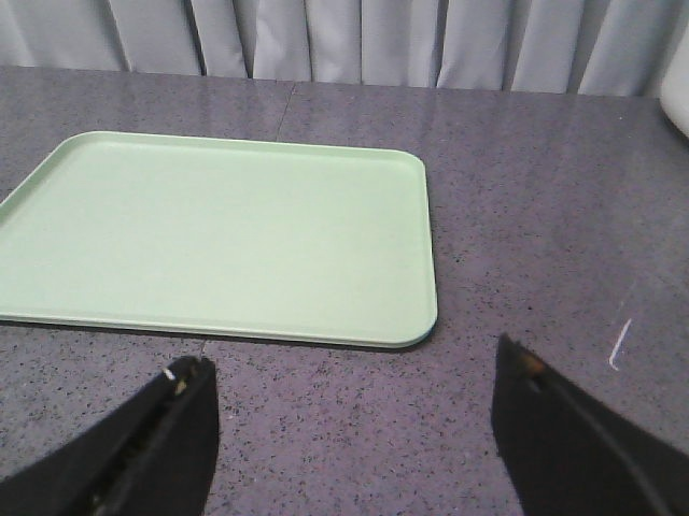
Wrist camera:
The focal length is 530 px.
I need to know: is the spot at column 152, row 499 over 1 inch from the camera?

Yes

What depth would a depth sensor at the camera report for the spot at column 286, row 498?

11.4 inches

What distance is the spot at column 110, row 497 from the camera at?

2.7 inches

Does the spot at column 567, row 337 lie beyond 20 inches of the camera?

No

